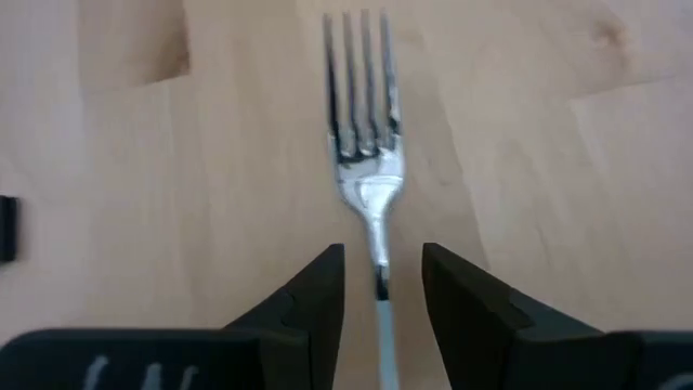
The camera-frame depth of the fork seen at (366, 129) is 5.2 inches.
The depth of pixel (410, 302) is 4.7 inches.
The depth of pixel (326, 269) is 3.3 inches.
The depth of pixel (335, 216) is 5.0 inches.
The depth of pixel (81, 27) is 6.0 inches.
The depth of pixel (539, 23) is 5.6 inches.
